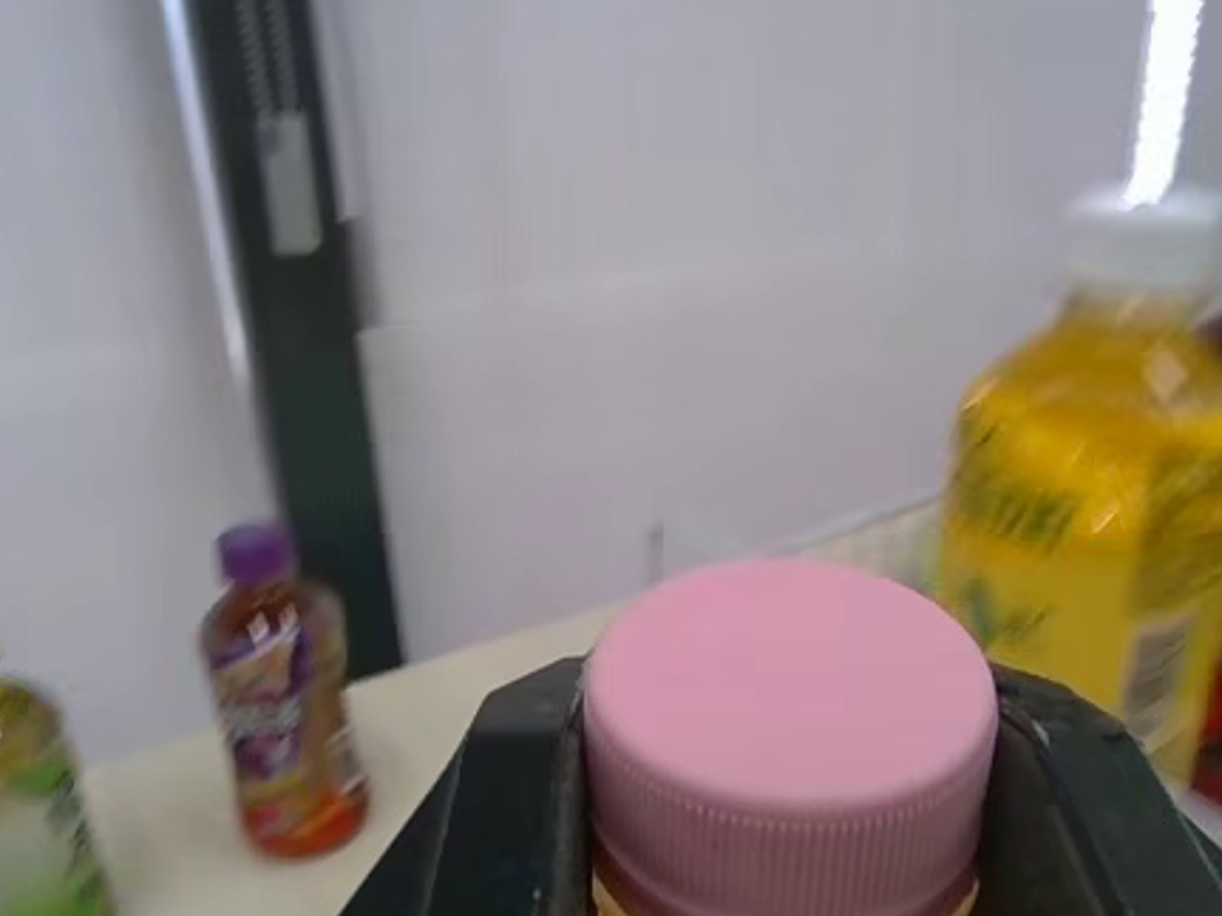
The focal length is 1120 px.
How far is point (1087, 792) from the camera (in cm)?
7.2
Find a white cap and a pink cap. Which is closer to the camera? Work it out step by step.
White cap: pixel (1127, 245), depth ≈ 21.4 cm
Pink cap: pixel (792, 718), depth ≈ 7.9 cm
Comparison: 7.9 < 21.4
Closer to the camera: pink cap
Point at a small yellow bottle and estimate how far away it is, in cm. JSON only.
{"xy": [1112, 443], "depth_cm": 21.6}
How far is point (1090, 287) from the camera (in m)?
0.221
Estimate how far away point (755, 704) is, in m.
0.081
